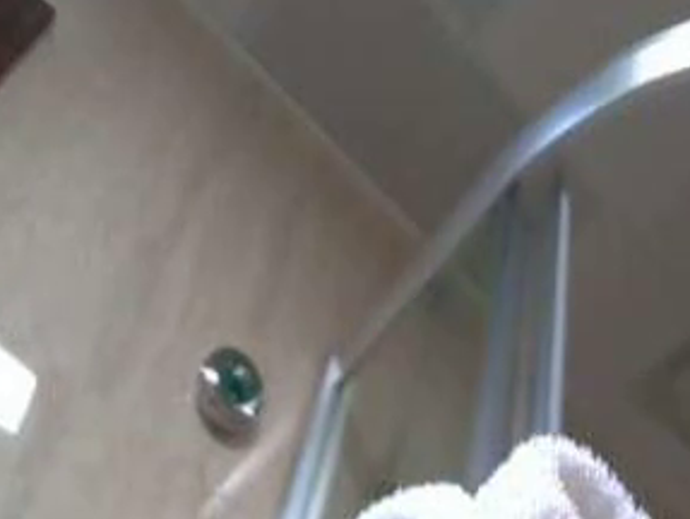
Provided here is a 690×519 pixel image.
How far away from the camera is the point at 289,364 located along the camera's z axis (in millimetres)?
1149

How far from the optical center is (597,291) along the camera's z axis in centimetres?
130.1

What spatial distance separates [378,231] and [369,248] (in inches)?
1.75

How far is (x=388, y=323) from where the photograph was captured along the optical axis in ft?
3.494

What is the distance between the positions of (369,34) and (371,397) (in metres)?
0.465

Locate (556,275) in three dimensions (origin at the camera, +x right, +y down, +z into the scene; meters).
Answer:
(0.218, 0.012, 0.782)

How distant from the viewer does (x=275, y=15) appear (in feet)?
4.346

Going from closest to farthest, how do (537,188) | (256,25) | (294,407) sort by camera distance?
(537,188)
(294,407)
(256,25)

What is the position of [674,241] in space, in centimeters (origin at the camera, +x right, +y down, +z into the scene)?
(53.1, -2.3, 121.3)

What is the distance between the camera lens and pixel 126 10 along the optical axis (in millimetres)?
1278

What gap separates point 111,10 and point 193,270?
0.353 m

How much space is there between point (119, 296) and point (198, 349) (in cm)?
11.2

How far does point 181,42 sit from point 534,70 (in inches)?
22.37

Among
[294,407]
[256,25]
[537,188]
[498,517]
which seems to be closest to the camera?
[498,517]

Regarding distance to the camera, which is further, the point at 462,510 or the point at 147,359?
the point at 147,359

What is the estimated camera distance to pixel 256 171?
128.9 centimetres

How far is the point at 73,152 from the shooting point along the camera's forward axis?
1.101 meters

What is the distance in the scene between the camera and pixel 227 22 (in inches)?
53.42

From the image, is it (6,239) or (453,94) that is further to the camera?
(453,94)

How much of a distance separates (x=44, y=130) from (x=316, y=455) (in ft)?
1.576

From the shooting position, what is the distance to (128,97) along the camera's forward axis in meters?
1.203

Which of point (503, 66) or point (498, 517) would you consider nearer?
point (498, 517)

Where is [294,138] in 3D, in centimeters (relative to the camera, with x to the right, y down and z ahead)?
(-8.1, -15.4, 137.8)
